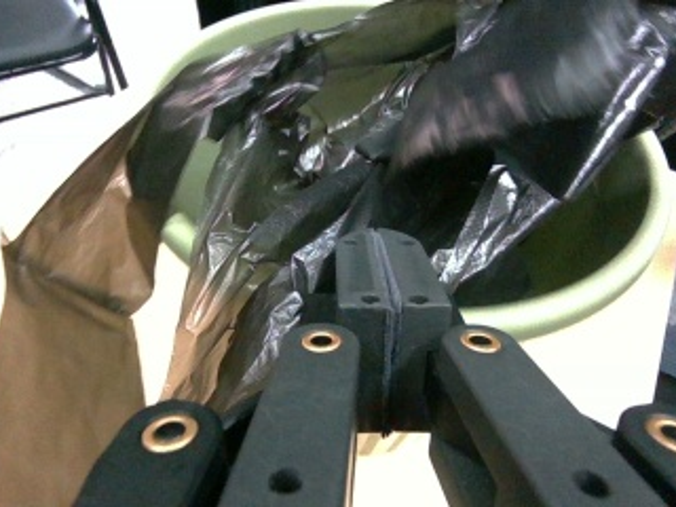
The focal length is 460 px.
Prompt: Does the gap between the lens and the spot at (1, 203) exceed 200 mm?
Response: yes

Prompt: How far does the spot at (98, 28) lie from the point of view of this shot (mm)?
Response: The depth is 1013 mm.

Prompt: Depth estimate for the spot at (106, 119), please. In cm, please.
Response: Around 50.3 cm.

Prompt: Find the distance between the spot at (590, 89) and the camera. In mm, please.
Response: The depth is 108 mm.

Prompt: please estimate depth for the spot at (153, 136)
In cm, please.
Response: Looks like 17.8 cm.

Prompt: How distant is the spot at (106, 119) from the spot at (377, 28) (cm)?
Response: Approximately 42.5 cm.

